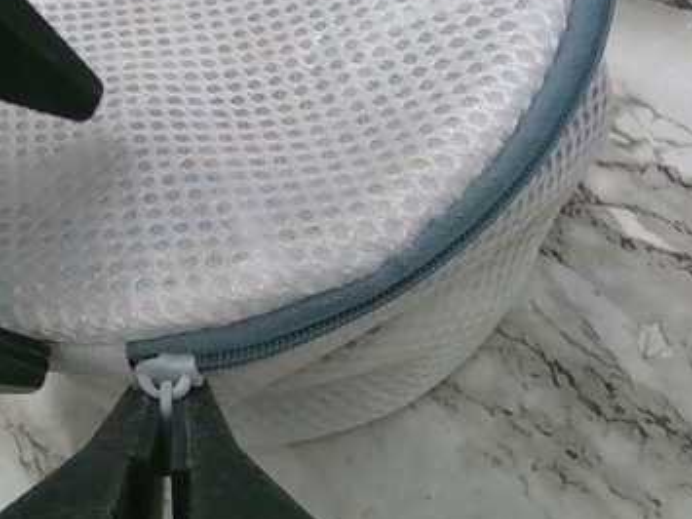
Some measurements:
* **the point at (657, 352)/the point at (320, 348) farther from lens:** point at (657, 352)
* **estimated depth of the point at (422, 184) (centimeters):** 13.5
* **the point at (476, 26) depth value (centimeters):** 15.0
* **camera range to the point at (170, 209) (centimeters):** 14.6
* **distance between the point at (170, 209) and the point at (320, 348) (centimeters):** 3.6
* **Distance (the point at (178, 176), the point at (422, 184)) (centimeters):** 4.5
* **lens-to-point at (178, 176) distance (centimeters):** 15.1
